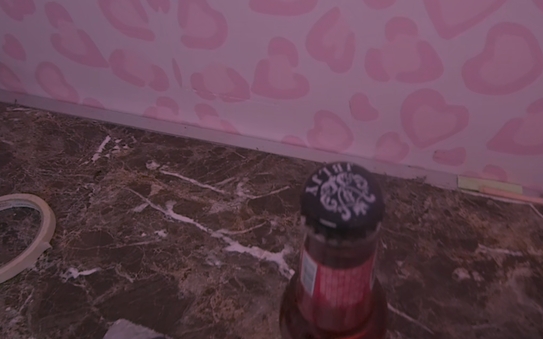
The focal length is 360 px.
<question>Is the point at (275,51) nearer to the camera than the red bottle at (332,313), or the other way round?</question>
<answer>red bottle at (332,313)</answer>
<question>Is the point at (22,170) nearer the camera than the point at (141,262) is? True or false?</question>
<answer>false</answer>
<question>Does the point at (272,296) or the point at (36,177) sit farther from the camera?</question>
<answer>point at (36,177)</answer>
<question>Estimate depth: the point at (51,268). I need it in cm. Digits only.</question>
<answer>36.5</answer>
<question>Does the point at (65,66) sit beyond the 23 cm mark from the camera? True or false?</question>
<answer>true</answer>
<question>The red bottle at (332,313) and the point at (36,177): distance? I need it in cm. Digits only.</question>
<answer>40.8</answer>
